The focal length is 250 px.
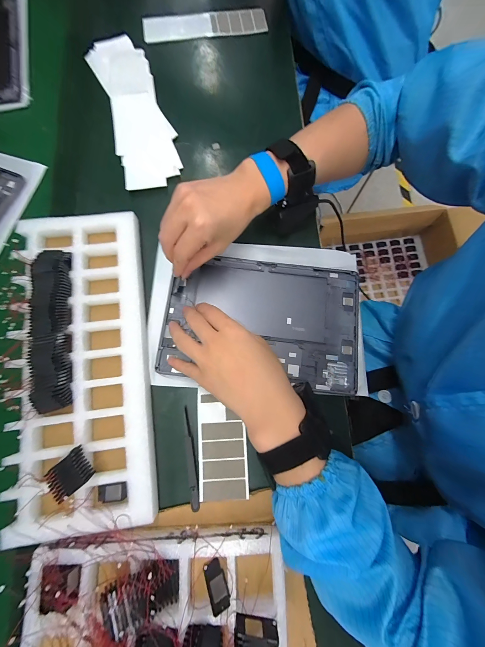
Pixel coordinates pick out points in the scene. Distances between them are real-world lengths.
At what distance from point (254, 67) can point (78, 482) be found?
2.094ft

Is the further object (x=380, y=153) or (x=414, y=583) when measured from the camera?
(x=380, y=153)

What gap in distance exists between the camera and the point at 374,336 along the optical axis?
41.9 cm

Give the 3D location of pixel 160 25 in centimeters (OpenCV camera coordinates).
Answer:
(-14.4, -52.0, 43.5)

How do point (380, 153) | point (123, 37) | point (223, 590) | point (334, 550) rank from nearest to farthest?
1. point (334, 550)
2. point (223, 590)
3. point (380, 153)
4. point (123, 37)

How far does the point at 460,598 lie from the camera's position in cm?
17.6

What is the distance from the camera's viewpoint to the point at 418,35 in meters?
0.428

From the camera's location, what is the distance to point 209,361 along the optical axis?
25.3 cm

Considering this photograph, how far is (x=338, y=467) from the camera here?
22.1 cm

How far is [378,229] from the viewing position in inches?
34.57

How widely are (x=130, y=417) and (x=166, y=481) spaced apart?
0.287 feet

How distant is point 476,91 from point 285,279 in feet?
0.772

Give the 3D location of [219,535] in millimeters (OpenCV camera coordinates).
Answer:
(-24, 225, 264)

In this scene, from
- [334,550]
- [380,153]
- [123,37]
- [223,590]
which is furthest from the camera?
[123,37]

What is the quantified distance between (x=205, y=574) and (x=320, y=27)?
80.8cm

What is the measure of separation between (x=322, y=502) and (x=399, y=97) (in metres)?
0.399

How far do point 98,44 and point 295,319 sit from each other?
1.839ft

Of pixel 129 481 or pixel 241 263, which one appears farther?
pixel 241 263

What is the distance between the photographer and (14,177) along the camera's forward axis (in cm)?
37.0

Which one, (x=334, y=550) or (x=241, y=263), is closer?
(x=334, y=550)

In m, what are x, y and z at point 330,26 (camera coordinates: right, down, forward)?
(0.149, -0.503, 0.422)

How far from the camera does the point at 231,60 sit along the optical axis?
1.381 ft

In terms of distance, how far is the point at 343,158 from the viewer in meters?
0.299
